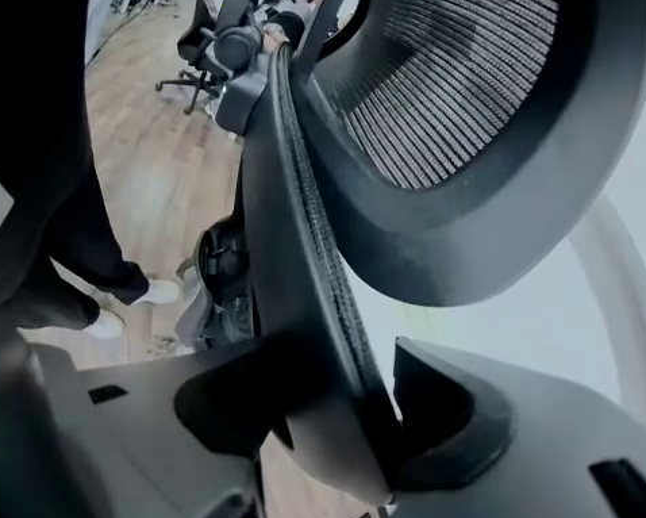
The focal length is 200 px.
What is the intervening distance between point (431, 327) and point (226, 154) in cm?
175.4

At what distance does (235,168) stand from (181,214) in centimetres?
63.1

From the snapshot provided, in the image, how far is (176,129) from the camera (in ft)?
3.90

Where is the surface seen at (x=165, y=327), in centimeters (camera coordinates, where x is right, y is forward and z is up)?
(-72.5, 81.9, -32.4)

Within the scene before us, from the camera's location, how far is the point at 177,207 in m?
1.04

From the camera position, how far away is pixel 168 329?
2.701 feet

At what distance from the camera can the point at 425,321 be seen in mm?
539

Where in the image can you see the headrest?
[457,57]

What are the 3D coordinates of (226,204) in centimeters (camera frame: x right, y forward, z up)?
(-65.0, 128.6, 34.9)

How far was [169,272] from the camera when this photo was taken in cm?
90.7

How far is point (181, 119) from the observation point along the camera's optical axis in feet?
4.08

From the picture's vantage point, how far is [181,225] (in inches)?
40.45

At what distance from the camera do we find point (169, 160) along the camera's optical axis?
3.571 ft
